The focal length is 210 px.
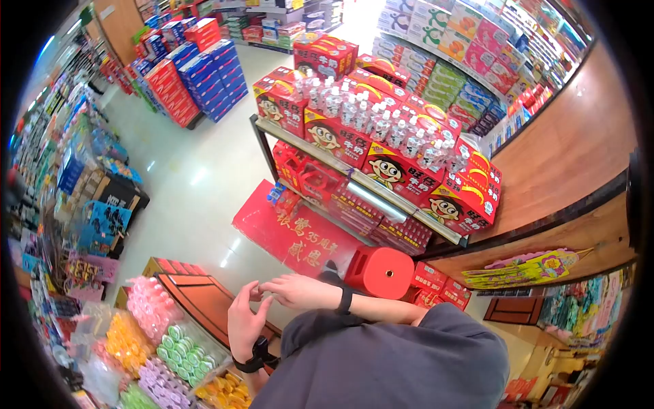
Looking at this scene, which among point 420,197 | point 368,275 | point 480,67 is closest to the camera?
point 420,197

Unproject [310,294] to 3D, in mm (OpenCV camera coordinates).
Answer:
(-31, 196, 404)

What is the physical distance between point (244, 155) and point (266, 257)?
93.9 centimetres

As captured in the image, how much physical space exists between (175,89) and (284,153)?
143.4 centimetres

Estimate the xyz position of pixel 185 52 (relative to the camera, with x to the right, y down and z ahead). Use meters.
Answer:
(-1.272, -1.349, 1.221)

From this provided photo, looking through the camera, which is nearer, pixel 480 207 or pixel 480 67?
pixel 480 207

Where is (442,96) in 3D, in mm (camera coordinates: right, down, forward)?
(1321, -1172, 1875)

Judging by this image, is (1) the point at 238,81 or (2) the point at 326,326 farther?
(1) the point at 238,81

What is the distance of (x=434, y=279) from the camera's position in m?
1.16

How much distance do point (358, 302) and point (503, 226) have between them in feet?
2.17

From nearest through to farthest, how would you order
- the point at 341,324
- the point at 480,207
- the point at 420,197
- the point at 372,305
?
the point at 372,305
the point at 341,324
the point at 480,207
the point at 420,197

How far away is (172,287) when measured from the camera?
2.699 ft

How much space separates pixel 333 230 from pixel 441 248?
2.928 ft

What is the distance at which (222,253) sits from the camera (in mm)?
2010

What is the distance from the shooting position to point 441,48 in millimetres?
1360

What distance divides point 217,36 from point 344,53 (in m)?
1.65

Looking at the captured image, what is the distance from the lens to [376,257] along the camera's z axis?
1.14 metres

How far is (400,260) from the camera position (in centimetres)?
112.6

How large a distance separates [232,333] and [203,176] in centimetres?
208.1

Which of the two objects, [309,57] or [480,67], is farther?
[480,67]

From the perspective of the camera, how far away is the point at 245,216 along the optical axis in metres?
1.61

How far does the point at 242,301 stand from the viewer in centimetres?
35.2

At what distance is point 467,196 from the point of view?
0.63m
